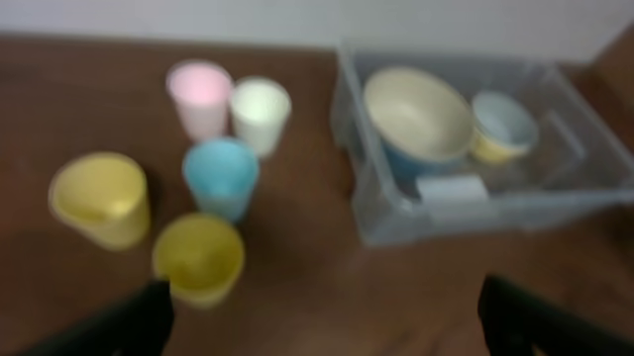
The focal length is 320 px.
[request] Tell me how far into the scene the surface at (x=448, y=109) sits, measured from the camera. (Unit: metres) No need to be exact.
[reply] ~0.49 metres.
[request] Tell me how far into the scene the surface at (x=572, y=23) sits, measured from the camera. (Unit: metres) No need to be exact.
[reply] ~0.71 metres.
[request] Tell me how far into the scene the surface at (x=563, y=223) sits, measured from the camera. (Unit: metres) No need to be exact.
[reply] ~0.53 metres.
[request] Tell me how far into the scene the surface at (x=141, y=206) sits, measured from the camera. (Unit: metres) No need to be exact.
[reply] ~0.32 metres.
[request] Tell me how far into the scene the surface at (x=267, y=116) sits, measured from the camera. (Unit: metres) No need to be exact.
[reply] ~0.44 metres.
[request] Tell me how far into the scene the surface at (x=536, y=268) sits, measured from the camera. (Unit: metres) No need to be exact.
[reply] ~0.47 metres.
